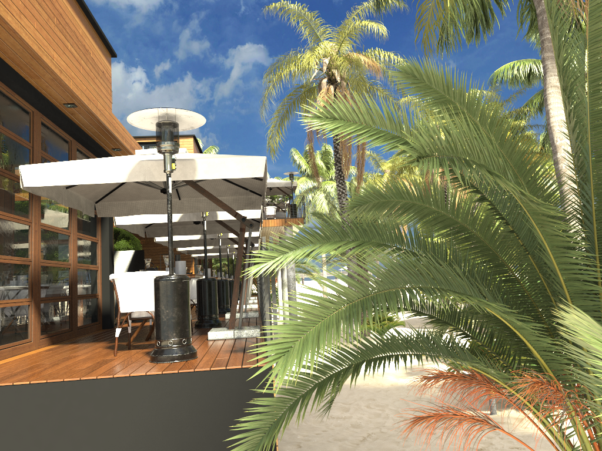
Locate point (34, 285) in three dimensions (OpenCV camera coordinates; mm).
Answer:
(-3068, 810, 6011)

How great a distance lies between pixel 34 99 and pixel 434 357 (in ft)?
17.0

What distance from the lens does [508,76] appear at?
26.0 m

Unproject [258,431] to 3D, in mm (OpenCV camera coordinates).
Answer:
(-264, 1356, 3273)

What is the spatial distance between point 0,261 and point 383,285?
4180 millimetres

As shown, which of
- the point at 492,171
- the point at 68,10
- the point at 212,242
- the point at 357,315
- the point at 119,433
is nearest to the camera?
the point at 492,171

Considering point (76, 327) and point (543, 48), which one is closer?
point (76, 327)

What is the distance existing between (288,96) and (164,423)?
1871 centimetres

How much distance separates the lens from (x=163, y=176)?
16.9ft

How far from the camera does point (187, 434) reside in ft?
12.6

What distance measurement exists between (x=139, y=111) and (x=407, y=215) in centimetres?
261

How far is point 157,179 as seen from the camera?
5.14m

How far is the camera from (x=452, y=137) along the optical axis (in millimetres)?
2480

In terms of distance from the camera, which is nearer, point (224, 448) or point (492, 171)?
point (492, 171)

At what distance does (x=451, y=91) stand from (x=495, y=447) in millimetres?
5039

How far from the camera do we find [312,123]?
3.63 m

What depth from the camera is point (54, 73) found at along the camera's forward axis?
562 cm

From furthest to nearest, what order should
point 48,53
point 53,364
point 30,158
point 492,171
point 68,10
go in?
point 68,10 > point 30,158 > point 48,53 > point 53,364 > point 492,171

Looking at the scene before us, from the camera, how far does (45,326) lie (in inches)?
249

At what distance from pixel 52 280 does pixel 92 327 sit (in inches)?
66.3

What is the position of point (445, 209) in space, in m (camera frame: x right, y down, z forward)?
(1.32, -0.06, 4.77)

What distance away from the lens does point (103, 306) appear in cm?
858

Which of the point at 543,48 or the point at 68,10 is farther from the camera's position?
the point at 543,48
